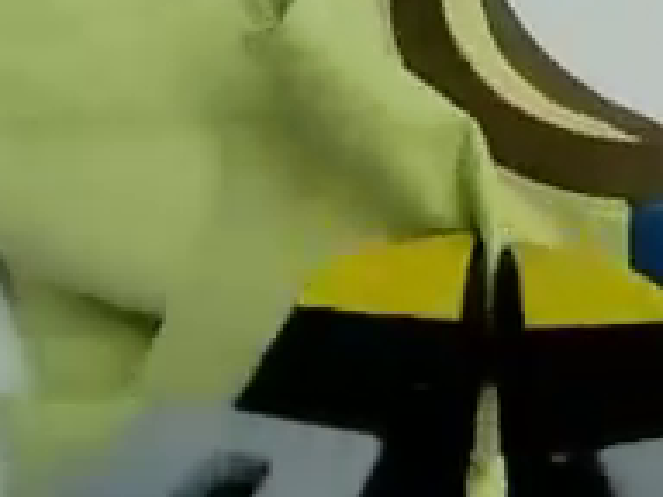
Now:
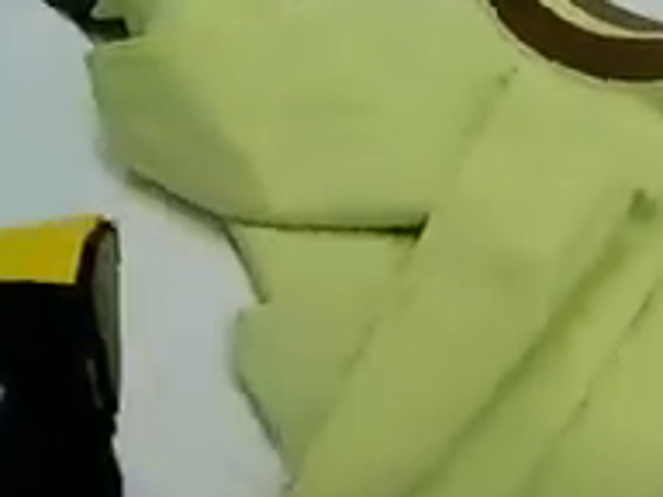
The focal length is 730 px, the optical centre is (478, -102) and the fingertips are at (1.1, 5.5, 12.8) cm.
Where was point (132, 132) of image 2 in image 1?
out of view
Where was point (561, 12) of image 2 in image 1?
[474, 57]
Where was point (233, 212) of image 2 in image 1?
[9, 250]
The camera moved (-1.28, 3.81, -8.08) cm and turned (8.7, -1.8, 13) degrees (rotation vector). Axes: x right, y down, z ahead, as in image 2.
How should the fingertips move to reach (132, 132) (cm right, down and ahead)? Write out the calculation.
In image 1: out of view, so can't triangulate
Estimated depth ≈ 22.8 cm
Right of the camera ≈ -12.2 cm
Down from the camera ≈ 8.3 cm
Offset = (right, down, depth) − fingertips = (-12.2, 8.3, 22.8) − (1.1, 5.5, 12.8) = (-13.3, 2.8, 10.0) cm
Would closing now pinch that exact spot? no
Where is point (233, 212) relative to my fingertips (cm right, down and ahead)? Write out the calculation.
In image 1: (9, 250)
Lens distortion: too large to triangulate
Estimated depth ≈ 21.5 cm
Right of the camera ≈ -8.1 cm
Down from the camera ≈ 10.3 cm
Offset = (right, down, depth) − fingertips = (-8.1, 10.3, 21.5) − (1.1, 5.5, 12.8) = (-9.2, 4.8, 8.7) cm
Would closing now pinch that exact spot? no
